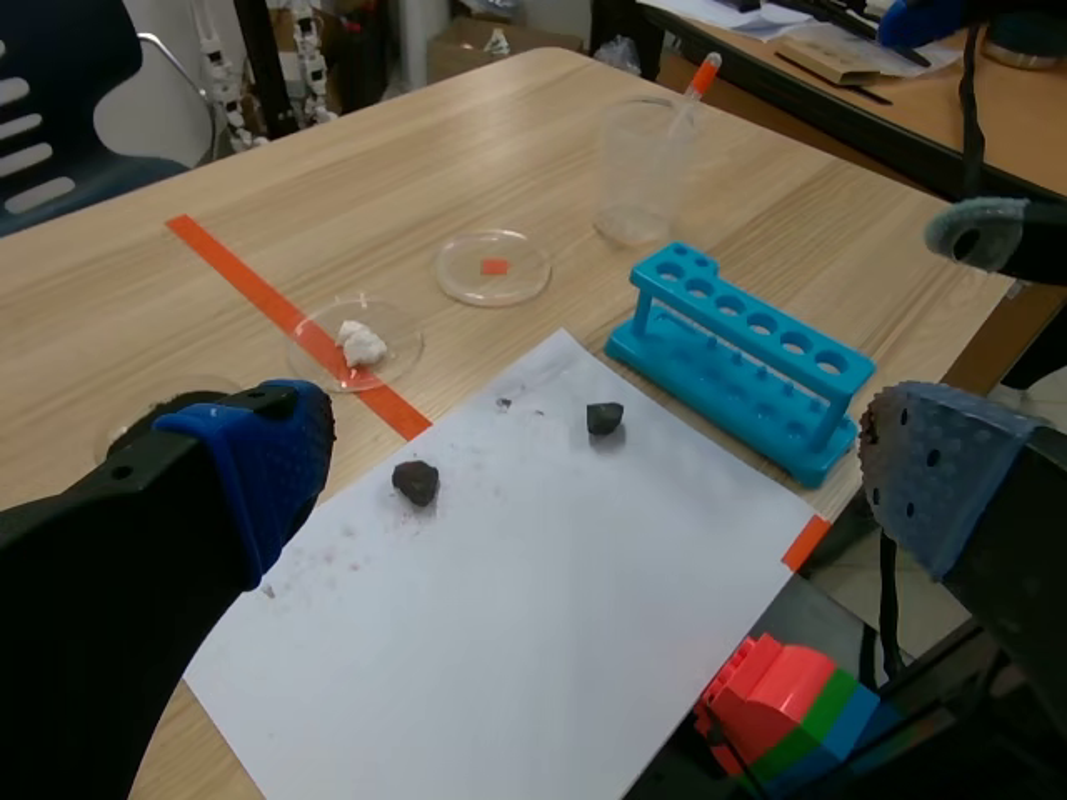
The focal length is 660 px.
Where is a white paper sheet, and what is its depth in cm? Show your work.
Pixel: (551, 584)
Edges: (335, 497), (661, 745)
Span in the image = sqrt((661 - 335)^2 + (745 - 497)^2) = 410 px
Physical span: about 21.1 cm
Depth = focal length * physical span / span in the image = 660 * 21.1 / 410 = 34.0 cm
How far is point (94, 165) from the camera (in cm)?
111.4
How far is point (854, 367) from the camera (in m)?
0.356
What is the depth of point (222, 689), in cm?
29.6
